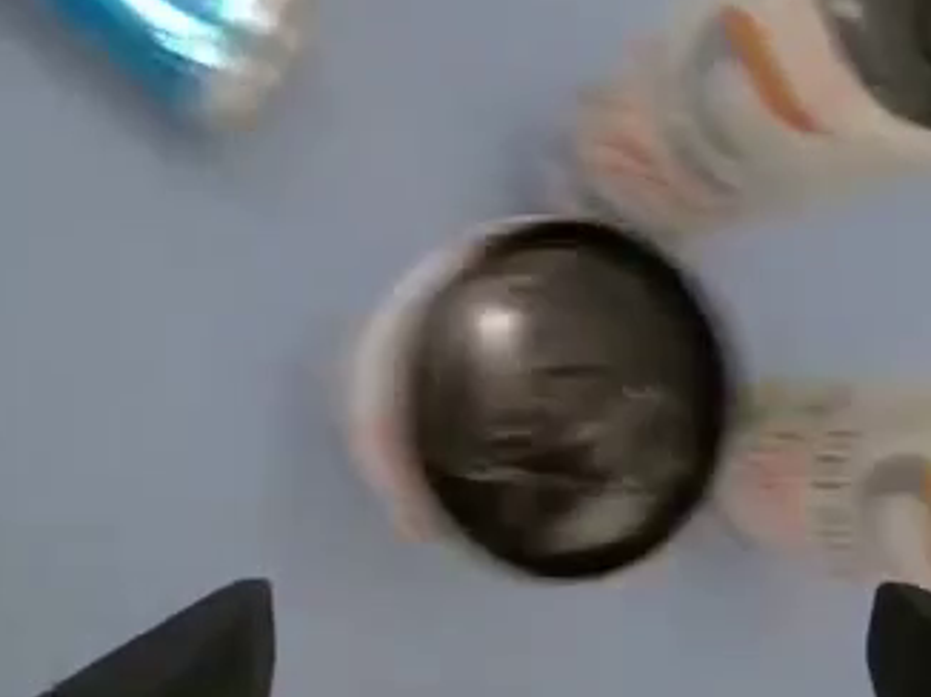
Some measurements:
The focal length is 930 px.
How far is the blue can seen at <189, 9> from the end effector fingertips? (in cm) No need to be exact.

Close to 19 centimetres.

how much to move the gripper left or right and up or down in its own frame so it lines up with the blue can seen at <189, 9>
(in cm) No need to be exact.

You'd move 8 centimetres left and 8 centimetres up.

